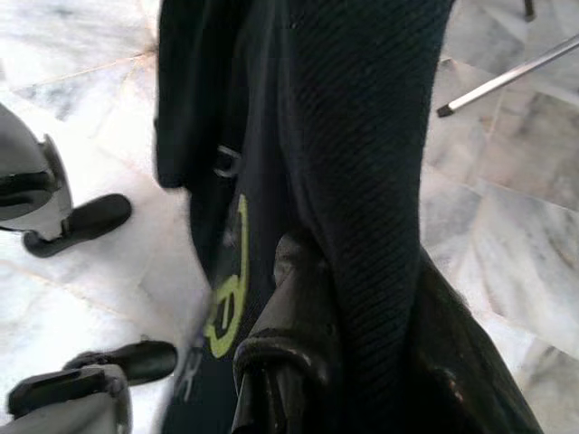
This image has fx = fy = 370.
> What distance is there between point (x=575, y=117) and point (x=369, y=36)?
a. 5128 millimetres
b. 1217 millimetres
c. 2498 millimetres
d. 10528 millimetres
b
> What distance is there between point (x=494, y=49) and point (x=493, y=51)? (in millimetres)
10 millimetres.
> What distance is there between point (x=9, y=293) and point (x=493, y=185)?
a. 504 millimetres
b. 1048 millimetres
b
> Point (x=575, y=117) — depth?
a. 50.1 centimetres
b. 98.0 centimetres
b
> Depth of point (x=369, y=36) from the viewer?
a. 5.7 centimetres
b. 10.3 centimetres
a
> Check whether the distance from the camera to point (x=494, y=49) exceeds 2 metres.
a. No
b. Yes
a
